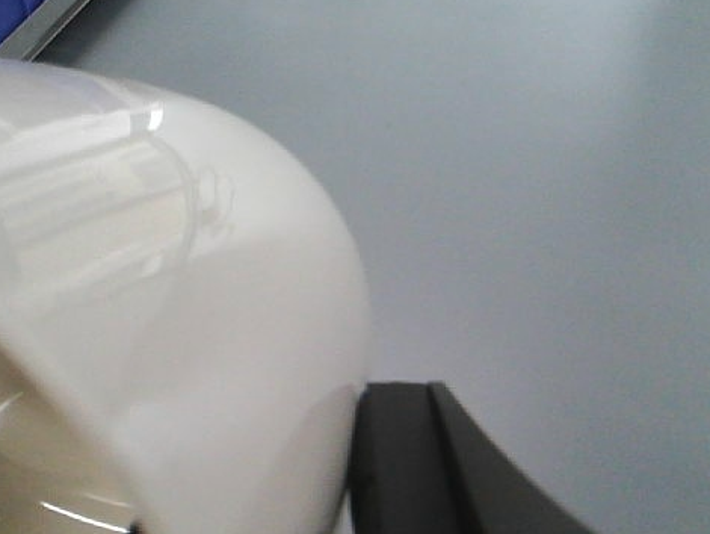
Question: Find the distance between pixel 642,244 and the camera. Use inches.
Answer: The camera is 44 inches from pixel 642,244.

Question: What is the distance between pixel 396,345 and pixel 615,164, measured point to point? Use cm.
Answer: ~53 centimeters

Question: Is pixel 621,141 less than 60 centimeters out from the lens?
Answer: nope

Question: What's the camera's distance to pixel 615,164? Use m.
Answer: Close to 1.27 meters.

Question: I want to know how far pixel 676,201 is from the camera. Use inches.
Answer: That's 45 inches.

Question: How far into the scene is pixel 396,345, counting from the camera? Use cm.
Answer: Approximately 149 centimeters.

